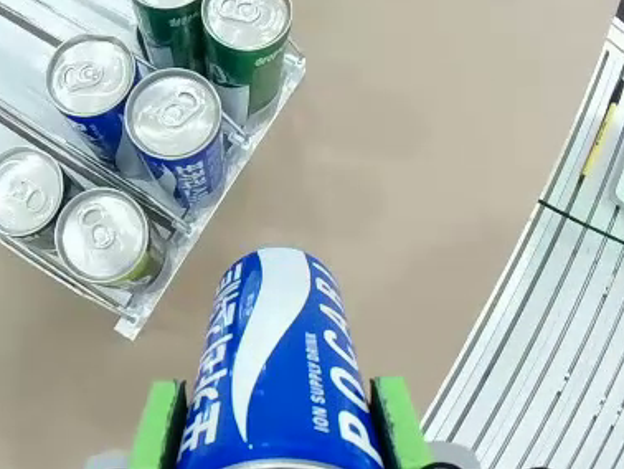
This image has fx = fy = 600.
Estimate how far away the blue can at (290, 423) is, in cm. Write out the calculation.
Actual span ≈ 4.1 cm
Edges: (183, 432), (370, 417)
Span in the image = √((370 - 183)² + (432 - 417)²) = 188 px
Distance = focal length × actual span / span in the image = 600 × 4.1 / 188 = 13.1 cm
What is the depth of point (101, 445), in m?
0.410
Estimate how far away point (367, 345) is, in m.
0.438
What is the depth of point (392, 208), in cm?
45.7
